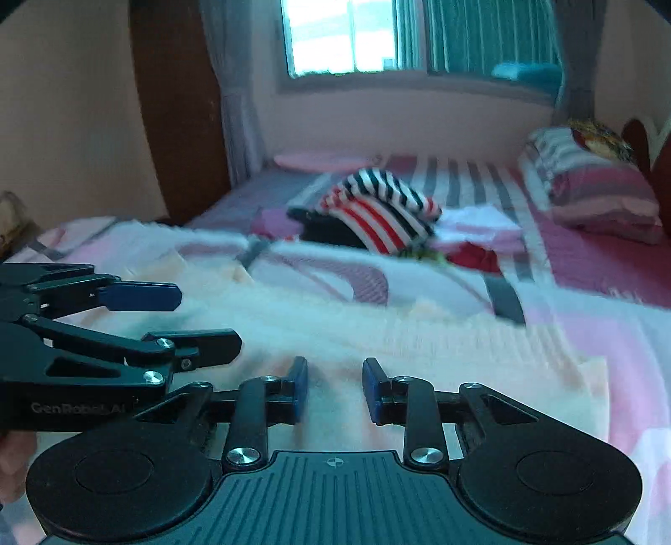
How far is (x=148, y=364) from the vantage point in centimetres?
11.2

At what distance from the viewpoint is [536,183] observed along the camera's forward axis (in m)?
1.02

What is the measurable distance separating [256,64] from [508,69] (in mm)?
1519

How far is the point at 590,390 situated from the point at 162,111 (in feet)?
8.52

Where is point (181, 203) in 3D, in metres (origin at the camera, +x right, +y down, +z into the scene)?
(-1.239, -0.683, 2.225)

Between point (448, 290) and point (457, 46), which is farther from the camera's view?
point (457, 46)

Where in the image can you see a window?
(357,33)

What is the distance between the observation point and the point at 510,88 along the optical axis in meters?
1.18

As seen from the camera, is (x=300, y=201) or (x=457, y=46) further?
(x=457, y=46)

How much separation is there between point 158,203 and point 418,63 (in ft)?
7.38

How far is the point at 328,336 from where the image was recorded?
198 mm

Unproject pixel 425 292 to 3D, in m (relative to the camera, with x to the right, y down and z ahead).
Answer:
(0.067, 0.003, 0.229)

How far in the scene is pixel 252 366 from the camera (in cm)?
16.3

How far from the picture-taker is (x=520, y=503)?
38 mm

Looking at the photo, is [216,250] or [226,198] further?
[226,198]

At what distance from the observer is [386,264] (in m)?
0.27

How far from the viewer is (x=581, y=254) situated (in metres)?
0.71

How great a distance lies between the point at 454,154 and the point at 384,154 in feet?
1.26
